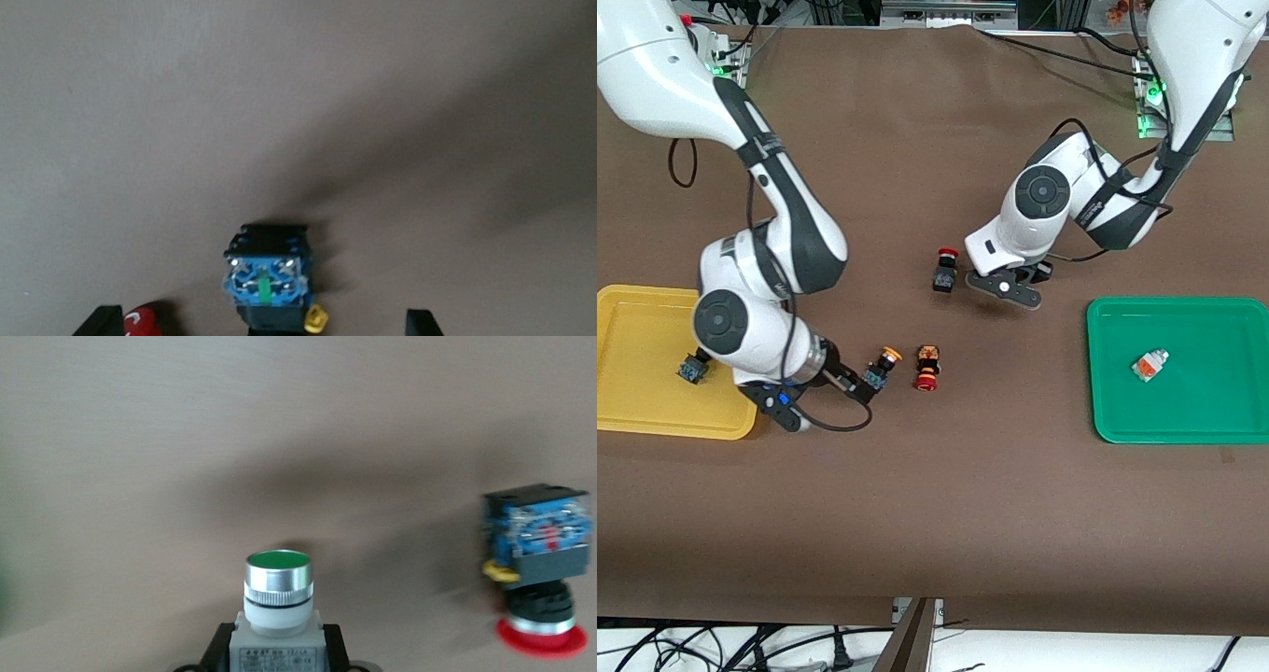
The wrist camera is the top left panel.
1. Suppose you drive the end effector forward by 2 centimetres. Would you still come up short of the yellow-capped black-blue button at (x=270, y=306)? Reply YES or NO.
YES
